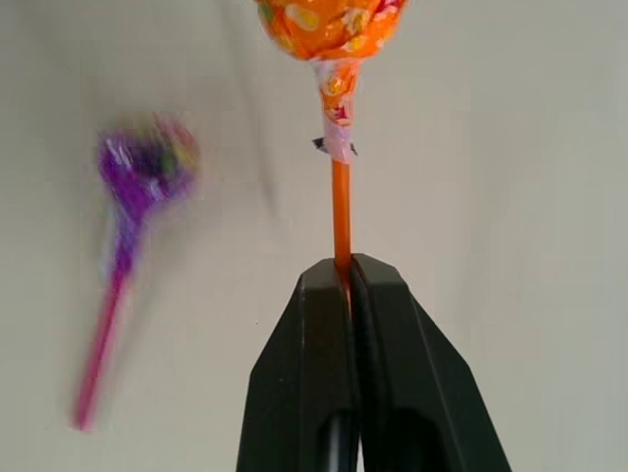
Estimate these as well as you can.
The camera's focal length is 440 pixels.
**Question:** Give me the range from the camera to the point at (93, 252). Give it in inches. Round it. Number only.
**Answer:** 5

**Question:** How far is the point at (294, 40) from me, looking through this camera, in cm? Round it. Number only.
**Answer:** 8

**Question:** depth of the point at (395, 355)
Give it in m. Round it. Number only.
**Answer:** 0.06

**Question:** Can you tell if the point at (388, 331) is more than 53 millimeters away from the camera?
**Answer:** Yes

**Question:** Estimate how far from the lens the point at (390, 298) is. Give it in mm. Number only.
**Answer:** 74

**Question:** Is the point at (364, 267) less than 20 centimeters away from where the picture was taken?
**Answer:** Yes

